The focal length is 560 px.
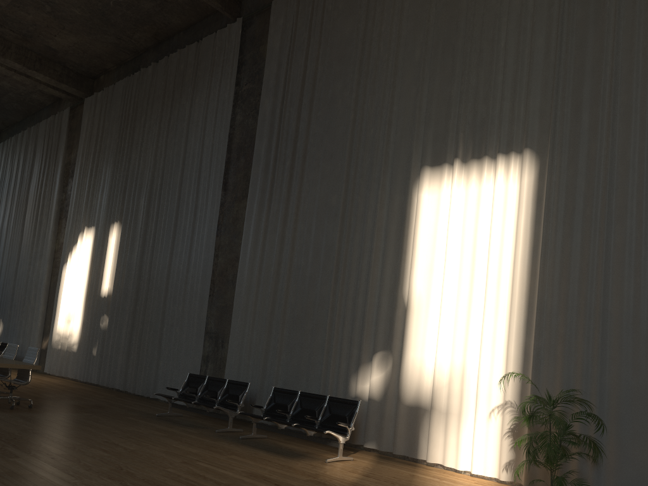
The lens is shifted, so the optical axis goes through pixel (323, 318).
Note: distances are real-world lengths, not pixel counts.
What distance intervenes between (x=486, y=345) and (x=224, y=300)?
6.04 m

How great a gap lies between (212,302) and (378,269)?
4.45 m

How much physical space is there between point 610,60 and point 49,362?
52.1ft

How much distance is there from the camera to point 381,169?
29.6 ft

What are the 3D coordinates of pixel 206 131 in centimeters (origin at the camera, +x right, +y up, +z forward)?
(-268, 425, 1270)

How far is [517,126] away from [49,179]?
52.7ft

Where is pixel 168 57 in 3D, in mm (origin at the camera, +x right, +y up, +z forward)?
(-4001, 6704, 14322)

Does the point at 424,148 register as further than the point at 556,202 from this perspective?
Yes

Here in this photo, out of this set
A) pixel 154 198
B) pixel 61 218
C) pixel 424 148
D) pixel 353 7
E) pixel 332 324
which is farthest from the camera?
pixel 61 218

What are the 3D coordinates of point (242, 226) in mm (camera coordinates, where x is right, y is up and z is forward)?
(-1696, 1918, 11596)

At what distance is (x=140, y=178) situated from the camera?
1437 cm

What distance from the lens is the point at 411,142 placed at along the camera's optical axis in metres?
8.73

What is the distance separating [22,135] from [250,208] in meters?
14.5

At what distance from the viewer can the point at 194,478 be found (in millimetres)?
5651

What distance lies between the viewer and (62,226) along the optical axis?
58.3 ft

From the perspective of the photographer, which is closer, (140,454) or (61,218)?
(140,454)

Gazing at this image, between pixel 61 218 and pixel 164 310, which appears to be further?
pixel 61 218

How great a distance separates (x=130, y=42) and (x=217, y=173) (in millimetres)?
5990

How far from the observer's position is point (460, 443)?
7513 millimetres

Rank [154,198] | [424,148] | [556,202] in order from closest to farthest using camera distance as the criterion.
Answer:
[556,202] < [424,148] < [154,198]

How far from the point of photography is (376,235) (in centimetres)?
894

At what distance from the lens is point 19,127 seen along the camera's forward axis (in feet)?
71.2

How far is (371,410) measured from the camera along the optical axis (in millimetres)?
8548
